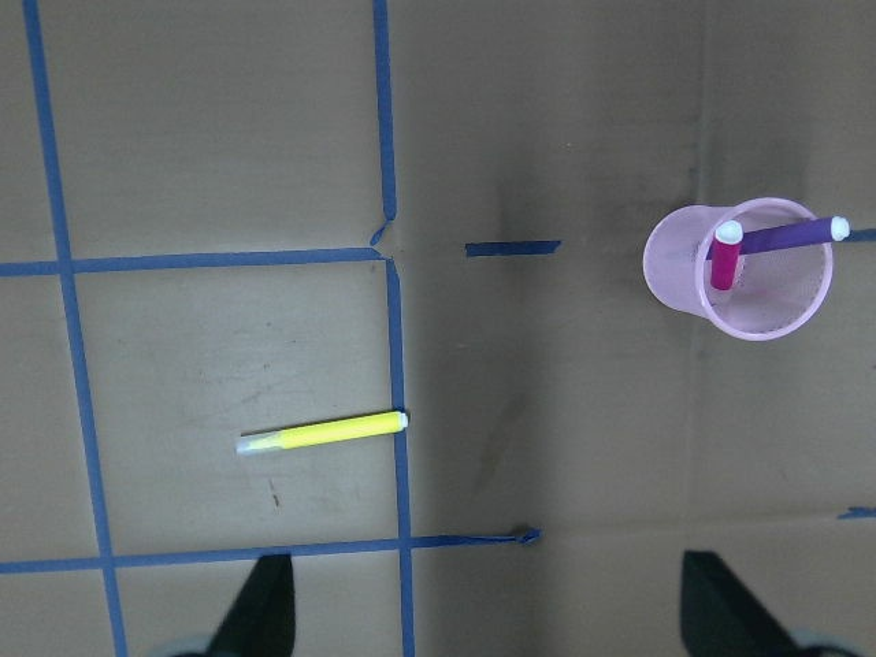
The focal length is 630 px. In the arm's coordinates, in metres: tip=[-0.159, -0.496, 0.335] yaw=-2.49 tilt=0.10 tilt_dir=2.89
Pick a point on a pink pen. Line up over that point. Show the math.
Pink pen: pixel (728, 233)
Where the gripper would land: (430, 326)
Offset right in the picture ≈ 0.174 m
Offset up in the picture ≈ 0.073 m
Picture right, in the arm's axes = (cos(yaw), sin(yaw)) = (cos(-2.49), sin(-2.49)) = (-0.795, -0.606)
Picture up, in the arm's axes = (-sin(yaw), cos(yaw)) = (0.606, -0.795)
Move = offset right × picture right + offset up × picture up = 0.174 × (-0.795, -0.606) + 0.073 × (0.606, -0.795) = (-0.094, -0.163) m
Goal = tip + move = (-0.159, -0.496) + (-0.094, -0.163) = (-0.253, -0.659) m
Distance to move = √((-0.094)² + (-0.163)²) = 0.188 m
Lined up before moving (within 0.02 m)? 0.188 ≥ 0.02, so no
